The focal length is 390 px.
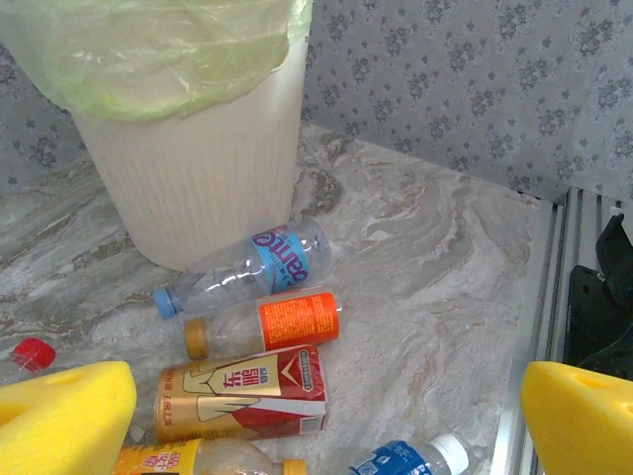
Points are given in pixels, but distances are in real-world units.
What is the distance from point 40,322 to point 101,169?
7.10 inches

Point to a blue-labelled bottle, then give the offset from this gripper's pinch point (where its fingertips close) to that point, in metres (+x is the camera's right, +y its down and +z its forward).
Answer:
(267, 261), offset (-0.059, -0.010, 0.323)

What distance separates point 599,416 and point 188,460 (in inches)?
11.26

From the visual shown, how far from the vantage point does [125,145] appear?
1.114ft

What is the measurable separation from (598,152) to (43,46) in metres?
0.740

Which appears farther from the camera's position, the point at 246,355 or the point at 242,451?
the point at 246,355

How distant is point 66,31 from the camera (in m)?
0.254

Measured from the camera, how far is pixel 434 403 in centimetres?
38.2

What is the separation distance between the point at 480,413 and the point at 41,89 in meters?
0.481

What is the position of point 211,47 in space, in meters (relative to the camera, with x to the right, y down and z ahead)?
(-0.081, -0.140, 0.284)

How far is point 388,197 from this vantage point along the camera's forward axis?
615 mm

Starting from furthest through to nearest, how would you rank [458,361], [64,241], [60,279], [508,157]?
1. [508,157]
2. [64,241]
3. [60,279]
4. [458,361]

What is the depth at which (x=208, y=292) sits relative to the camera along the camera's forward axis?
15.93 inches

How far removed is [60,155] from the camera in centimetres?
60.9

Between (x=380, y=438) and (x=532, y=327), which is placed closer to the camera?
(x=380, y=438)

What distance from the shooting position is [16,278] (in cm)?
45.3

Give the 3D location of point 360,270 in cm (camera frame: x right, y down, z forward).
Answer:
(5.0, 4.2, 50.2)

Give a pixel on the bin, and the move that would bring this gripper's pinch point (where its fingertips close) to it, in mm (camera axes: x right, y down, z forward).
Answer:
(198, 168), offset (-116, -100, 268)

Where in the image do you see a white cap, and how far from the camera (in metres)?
(452, 454), 0.305 metres

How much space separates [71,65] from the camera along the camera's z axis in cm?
26.8
